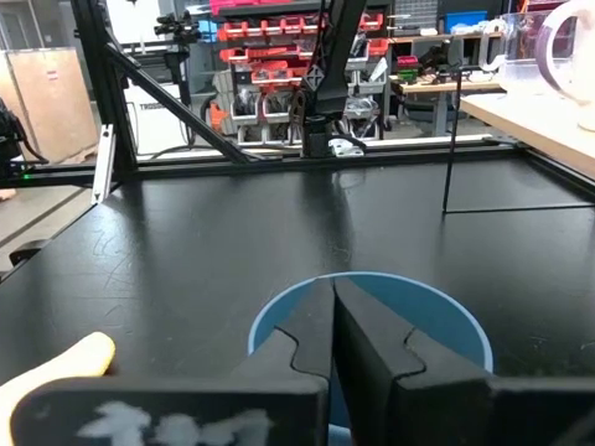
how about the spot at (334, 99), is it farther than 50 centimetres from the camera Yes
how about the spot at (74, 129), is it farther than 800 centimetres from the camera No
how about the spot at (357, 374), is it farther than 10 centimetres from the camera No
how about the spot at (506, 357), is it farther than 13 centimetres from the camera Yes
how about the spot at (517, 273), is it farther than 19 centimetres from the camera Yes
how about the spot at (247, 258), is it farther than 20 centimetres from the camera Yes
